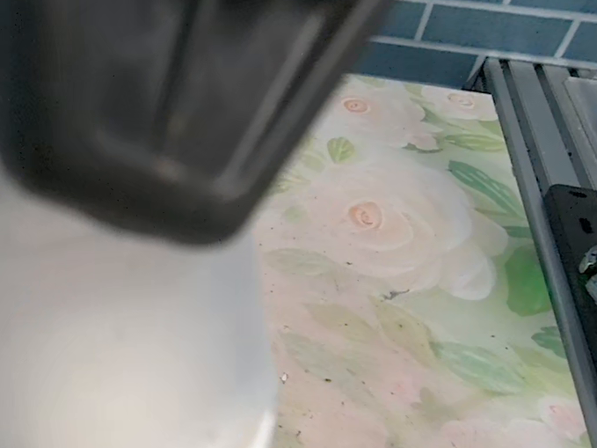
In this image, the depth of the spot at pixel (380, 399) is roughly 346 mm.
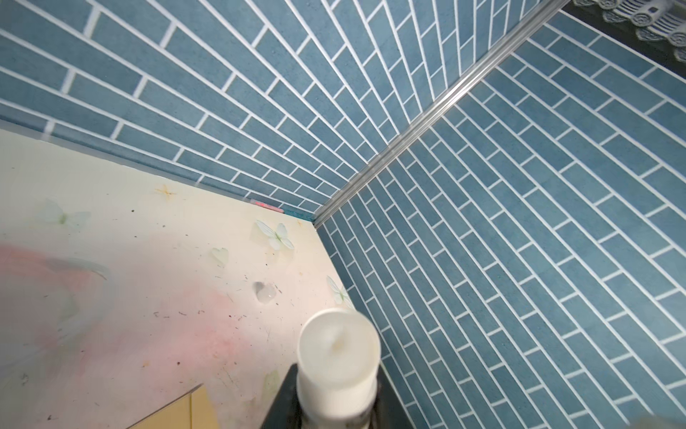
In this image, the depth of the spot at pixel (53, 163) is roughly 309 mm.
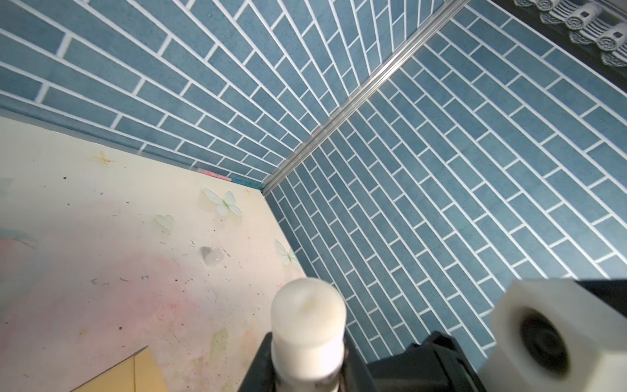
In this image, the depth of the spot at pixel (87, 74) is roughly 336 mm.
